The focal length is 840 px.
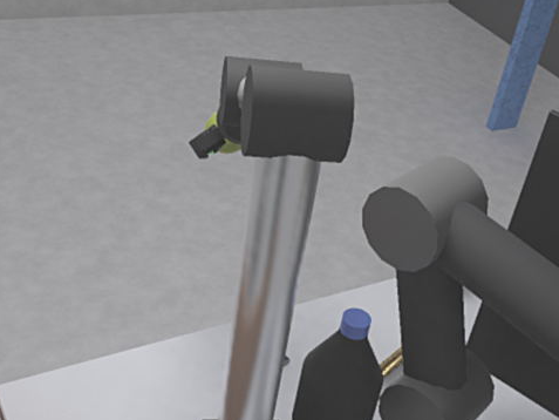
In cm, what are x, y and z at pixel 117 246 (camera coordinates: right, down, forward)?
(-52.3, 11.9, 273.3)

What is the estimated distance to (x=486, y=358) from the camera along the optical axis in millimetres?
1107

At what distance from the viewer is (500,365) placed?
109.6 centimetres

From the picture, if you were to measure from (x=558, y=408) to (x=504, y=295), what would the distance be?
0.340 meters

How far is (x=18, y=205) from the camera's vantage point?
111.73 inches

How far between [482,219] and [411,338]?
0.530 ft

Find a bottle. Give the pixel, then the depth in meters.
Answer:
(335, 397), 0.858 meters

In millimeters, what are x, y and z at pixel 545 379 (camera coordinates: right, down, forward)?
(337, 214, 1057)

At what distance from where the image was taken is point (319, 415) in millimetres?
877

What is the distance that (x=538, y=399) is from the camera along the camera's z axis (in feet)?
3.529

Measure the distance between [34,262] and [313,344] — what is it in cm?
157.8

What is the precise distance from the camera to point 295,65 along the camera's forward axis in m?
0.876

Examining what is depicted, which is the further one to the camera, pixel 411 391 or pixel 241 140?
pixel 411 391

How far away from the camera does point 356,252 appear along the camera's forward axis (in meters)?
2.888

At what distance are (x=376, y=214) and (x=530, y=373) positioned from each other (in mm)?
367

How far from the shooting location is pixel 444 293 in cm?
87.8
